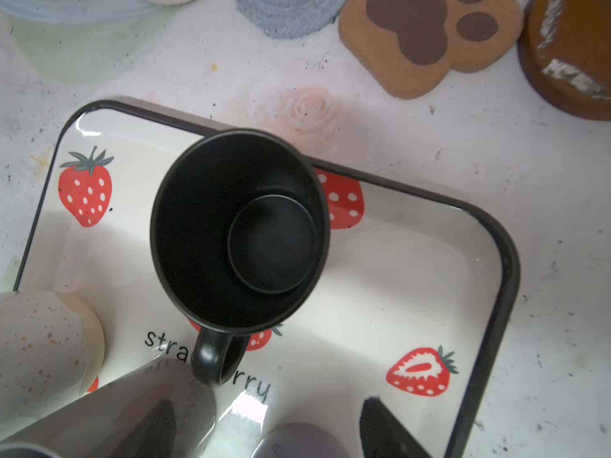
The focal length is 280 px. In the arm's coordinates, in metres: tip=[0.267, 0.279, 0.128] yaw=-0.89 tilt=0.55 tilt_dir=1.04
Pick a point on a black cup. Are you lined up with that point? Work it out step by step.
Black cup: pixel (240, 221)
Going straight down, the gripper lands at: (296, 334)
Gap right in the picture ≈ -0.042 m
Gap up in the picture ≈ 0.079 m
Picture right, in the arm's axes = (cos(yaw), sin(yaw)) = (cos(-0.89), sin(-0.89)) = (0.629, -0.777)
Picture up, in the arm's axes = (-sin(yaw), cos(yaw)) = (0.777, 0.629)
Move = gap right × picture right + gap up × picture up = -0.042 × (0.629, -0.777) + 0.079 × (0.777, 0.629) = (0.035, 0.082) m
New position = tip + move = (0.267, 0.279) + (0.035, 0.082) = (0.302, 0.361) m
Distance to move = √(0.035² + 0.082²) = 0.089 m
Lined up (within 0.02 m)? 0.089 ≥ 0.02, so no
